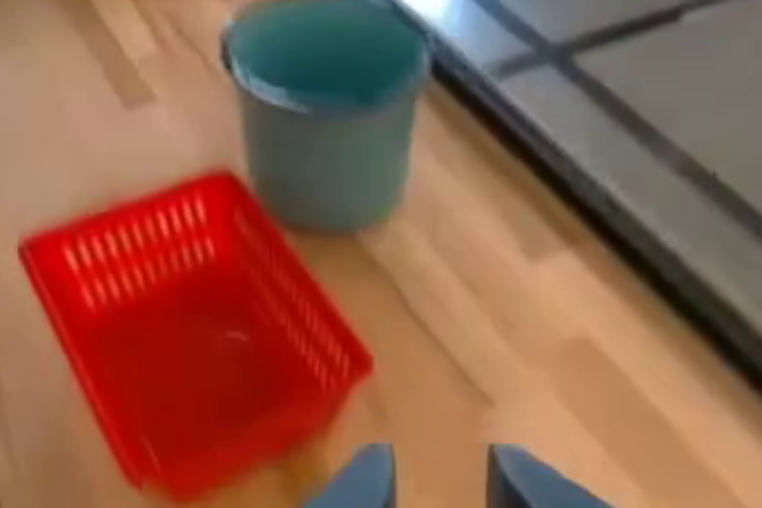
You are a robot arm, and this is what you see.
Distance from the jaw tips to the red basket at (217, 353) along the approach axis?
It's 26.0 centimetres.
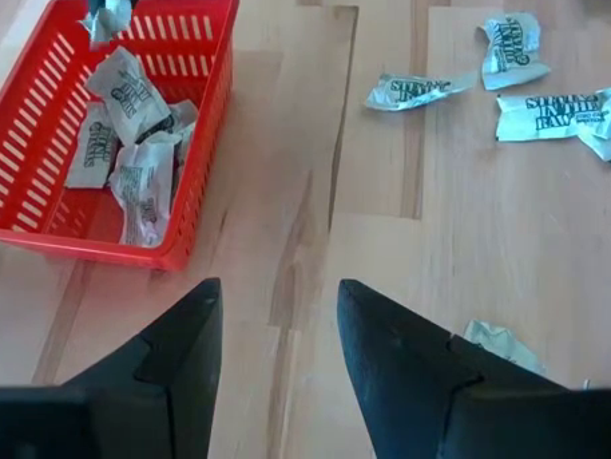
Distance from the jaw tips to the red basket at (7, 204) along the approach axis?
It's 11.3 centimetres.
